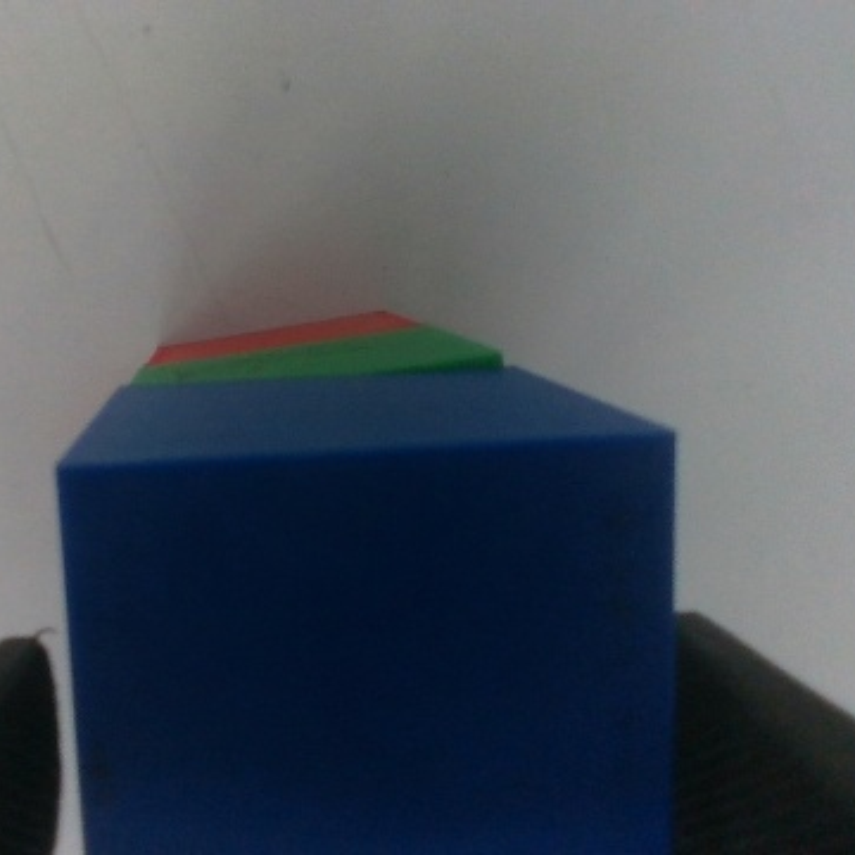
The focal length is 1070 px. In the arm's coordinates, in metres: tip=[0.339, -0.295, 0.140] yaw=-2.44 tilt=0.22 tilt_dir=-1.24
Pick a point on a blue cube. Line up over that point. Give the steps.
Blue cube: pixel (369, 621)
Going straight down, the gripper lands at: (366, 691)
Gap right in the image ~ -0.002 m
Gap up in the image ~ 0.019 m
Image right, in the arm's axes = (cos(yaw), sin(yaw)) = (cos(-2.44), sin(-2.44)) = (-0.764, -0.645)
Image up, in the arm's axes = (-sin(yaw), cos(yaw)) = (0.645, -0.764)
Move = gap right * image right + gap up * image up = -0.002 * (-0.764, -0.645) + 0.019 * (0.645, -0.764) = (0.014, -0.013) m
Goal = tip + move = (0.339, -0.295) + (0.014, -0.013) = (0.353, -0.308) m
Distance to move = sqrt(0.014**2 + (-0.013)**2) = 0.019 m
Lined up before moving (within 0.02 m)? 0.019 < 0.02, so yes
